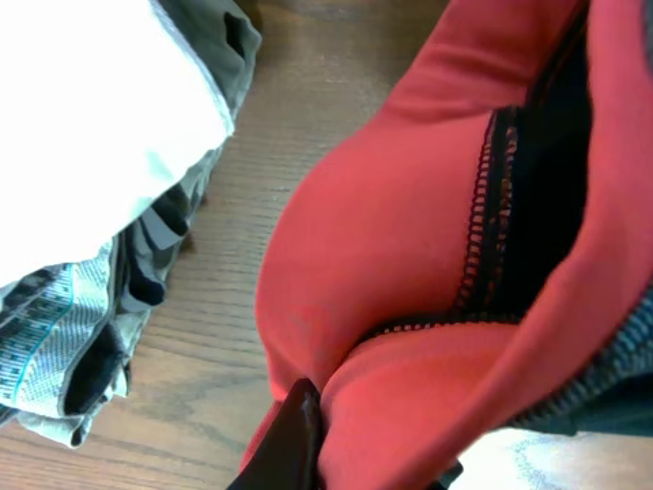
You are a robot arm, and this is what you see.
> From the camera, how far is the spot at (x=150, y=164)?
The depth is 14.1 centimeters.
> What depth would a depth sensor at the camera report for the spot at (x=335, y=42)?
Its depth is about 19.2 centimeters.
> In the actual world, the spot at (x=110, y=158) is how far from the spot at (x=11, y=259)?
About 5.8 centimeters, straight-line.
> Let me know the depth of the spot at (x=316, y=396).
Estimated at 8.6 centimeters.
> Give me the depth of the spot at (x=30, y=27).
Approximately 11.6 centimeters.
